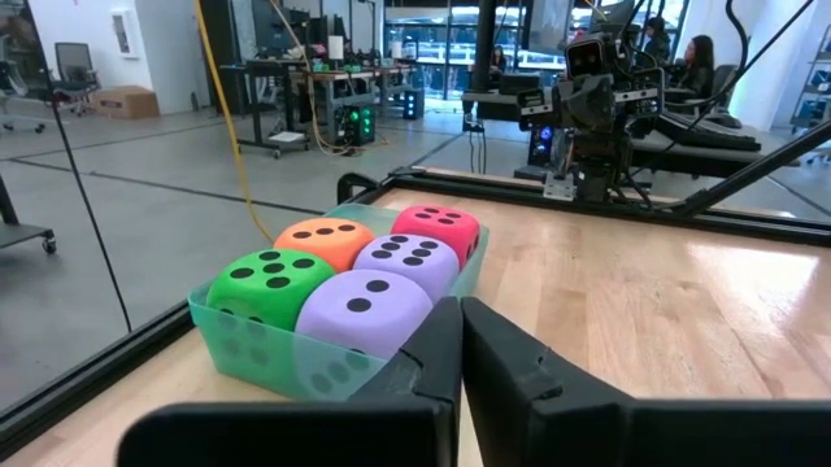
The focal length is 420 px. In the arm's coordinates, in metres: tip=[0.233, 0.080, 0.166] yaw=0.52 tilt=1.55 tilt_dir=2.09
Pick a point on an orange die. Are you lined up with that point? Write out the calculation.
Orange die: pixel (330, 238)
Where the gripper would land if it went straight down: below the image
Offset right in the image: about -0.090 m
Offset up in the image: about 0.262 m
Image right, in the arm's axes = (cos(yaw), sin(yaw)) = (cos(0.52), sin(0.52)) = (0.868, 0.497)
Image up, in the arm's axes = (-sin(yaw), cos(yaw)) = (-0.497, 0.868)
Move = offset right * image right + offset up * image up = -0.090 * (0.868, 0.497) + 0.262 * (-0.497, 0.868) = (-0.208, 0.183) m
Goal = tip + move = (0.233, 0.080) + (-0.208, 0.183) = (0.025, 0.263) m
Length of the move = sqrt((-0.208)^2 + 0.183^2) = 0.277 m
Lined up (within 0.02 m)? 0.277 >= 0.02, so no
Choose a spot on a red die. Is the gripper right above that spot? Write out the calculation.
Red die: pixel (439, 222)
Where the gripper would land if it went straight down: below the image
Offset right in the image: about 0.011 m
Offset up in the image: about 0.304 m
Image right, in the arm's axes = (cos(yaw), sin(yaw)) = (cos(0.52), sin(0.52)) = (0.868, 0.497)
Image up, in the arm's axes = (-sin(yaw), cos(yaw)) = (-0.497, 0.868)
Move = offset right * image right + offset up * image up = 0.011 * (0.868, 0.497) + 0.304 * (-0.497, 0.868) = (-0.142, 0.269) m
Goal = tip + move = (0.233, 0.080) + (-0.142, 0.269) = (0.091, 0.349) m
Length of the move = sqrt((-0.142)^2 + 0.269^2) = 0.304 m
Lined up (within 0.02 m)? 0.304 >= 0.02, so no
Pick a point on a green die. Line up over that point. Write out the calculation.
Green die: pixel (264, 286)
Where the gripper would land if it went straight down: below the image
Offset right in the image: about -0.119 m
Offset up in the image: about 0.172 m
Image right, in the arm's axes = (cos(yaw), sin(yaw)) = (cos(0.52), sin(0.52)) = (0.868, 0.497)
Image up, in the arm's axes = (-sin(yaw), cos(yaw)) = (-0.497, 0.868)
Move = offset right * image right + offset up * image up = -0.119 * (0.868, 0.497) + 0.172 * (-0.497, 0.868) = (-0.189, 0.090) m
Goal = tip + move = (0.233, 0.080) + (-0.189, 0.090) = (0.044, 0.170) m
Length of the move = sqrt((-0.189)^2 + 0.090^2) = 0.209 m
Lined up before moving (within 0.02 m)? 0.209 >= 0.02, so no
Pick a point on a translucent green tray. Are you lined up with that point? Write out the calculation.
Translucent green tray: pixel (295, 365)
Where the gripper would land if it went straight down: below the image
Offset right in the image: about -0.094 m
Offset up in the image: about 0.147 m
Image right, in the arm's axes = (cos(yaw), sin(yaw)) = (cos(0.52), sin(0.52)) = (0.868, 0.497)
Image up, in the arm's axes = (-sin(yaw), cos(yaw)) = (-0.497, 0.868)
Move = offset right * image right + offset up * image up = -0.094 * (0.868, 0.497) + 0.147 * (-0.497, 0.868) = (-0.155, 0.081) m
Goal = tip + move = (0.233, 0.080) + (-0.155, 0.081) = (0.078, 0.161) m
Length of the move = sqrt((-0.155)^2 + 0.081^2) = 0.175 m
Lined up (within 0.02 m)? 0.175 >= 0.02, so no
